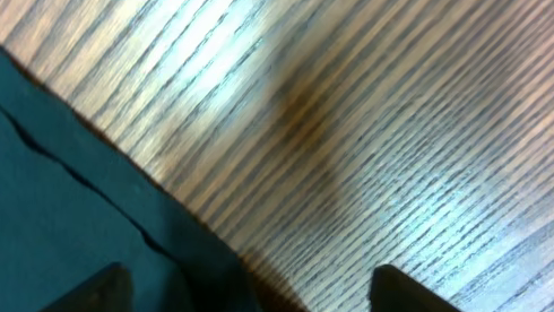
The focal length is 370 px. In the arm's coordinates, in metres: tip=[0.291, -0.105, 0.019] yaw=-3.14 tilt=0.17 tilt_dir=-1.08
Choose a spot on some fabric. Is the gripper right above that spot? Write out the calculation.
Fabric: at (25, 206)
Spot straight below the gripper: (257, 229)
Offset right in the image: about -0.082 m
Offset up in the image: about 0.004 m
Image right, in the arm's axes = (cos(yaw), sin(yaw)) = (cos(-3.14), sin(-3.14)) = (-1.000, -0.002)
Image up, in the arm's axes = (-sin(yaw), cos(yaw)) = (0.002, -1.000)
Move = offset right * image right + offset up * image up = -0.082 * (-1.000, -0.002) + 0.004 * (0.002, -1.000) = (0.082, -0.004) m
New position = tip + move = (0.291, -0.105) + (0.082, -0.004) = (0.373, -0.109) m
Distance to move = sqrt(0.082^2 + (-0.004)^2) = 0.082 m
Lined up (within 0.02 m)? 0.082 >= 0.02, so no
